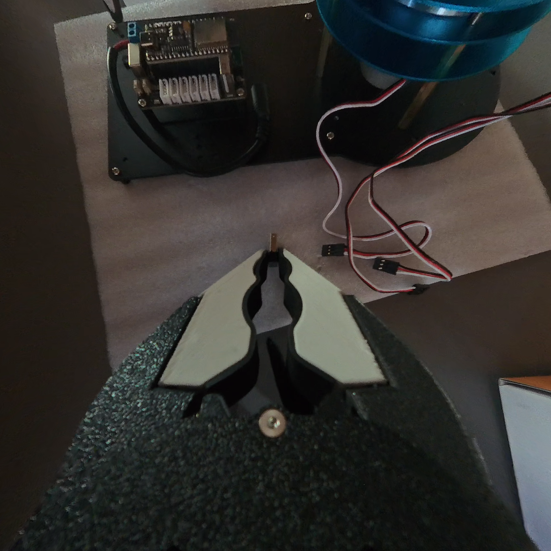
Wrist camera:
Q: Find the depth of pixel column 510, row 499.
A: 13.4 cm
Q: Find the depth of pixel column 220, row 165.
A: 15.7 cm
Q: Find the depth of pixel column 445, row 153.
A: 15.9 cm
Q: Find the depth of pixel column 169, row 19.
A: 17.5 cm
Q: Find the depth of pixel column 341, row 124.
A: 16.1 cm
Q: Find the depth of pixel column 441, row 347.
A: 14.8 cm
